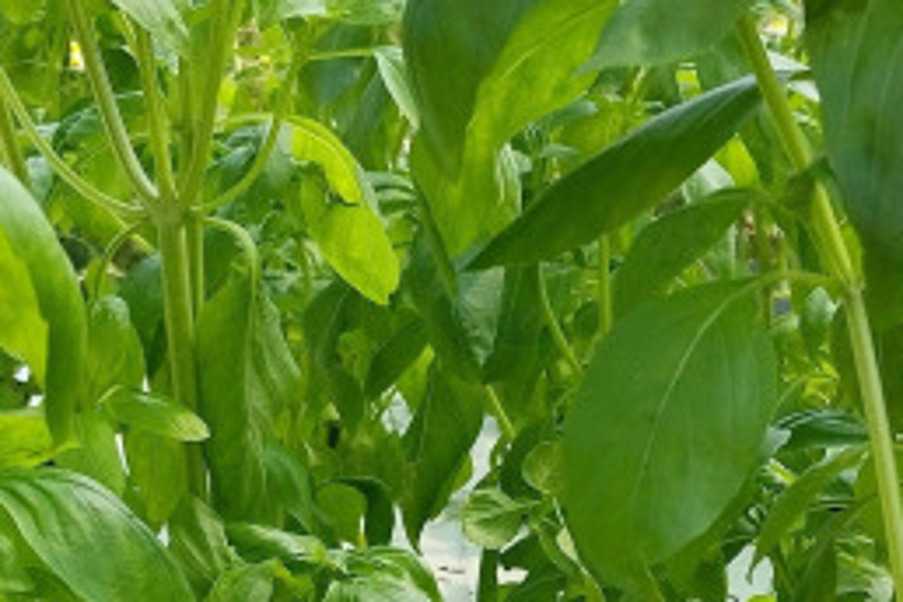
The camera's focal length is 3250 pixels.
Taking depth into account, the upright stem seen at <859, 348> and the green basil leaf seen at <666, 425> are fifty-seven millimetres apart.
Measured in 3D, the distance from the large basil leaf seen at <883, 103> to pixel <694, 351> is ninety-two millimetres.
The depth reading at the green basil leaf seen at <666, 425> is seven hundred ninety-seven millimetres.
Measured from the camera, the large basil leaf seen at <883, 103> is seven hundred fifty-five millimetres away.
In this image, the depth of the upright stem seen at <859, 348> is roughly eight hundred twenty-one millimetres.
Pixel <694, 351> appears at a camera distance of eight hundred eight millimetres.
